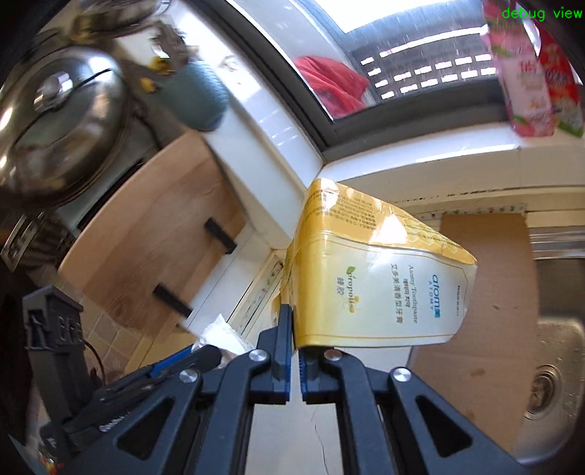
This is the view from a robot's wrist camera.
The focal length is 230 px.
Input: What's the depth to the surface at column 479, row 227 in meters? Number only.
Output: 0.270
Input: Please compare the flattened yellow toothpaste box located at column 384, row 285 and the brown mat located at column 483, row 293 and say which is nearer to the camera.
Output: flattened yellow toothpaste box
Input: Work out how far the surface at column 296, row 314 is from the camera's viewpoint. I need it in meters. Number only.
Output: 0.094
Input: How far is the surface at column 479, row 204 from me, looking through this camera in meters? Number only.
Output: 0.285
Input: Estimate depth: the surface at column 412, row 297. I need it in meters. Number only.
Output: 0.099
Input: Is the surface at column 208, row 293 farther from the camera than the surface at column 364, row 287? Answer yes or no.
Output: Yes
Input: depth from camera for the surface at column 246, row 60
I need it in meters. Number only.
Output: 0.413
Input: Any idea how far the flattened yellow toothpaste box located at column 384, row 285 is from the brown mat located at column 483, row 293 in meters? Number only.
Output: 0.237
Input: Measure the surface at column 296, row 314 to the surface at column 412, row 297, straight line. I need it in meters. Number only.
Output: 0.059
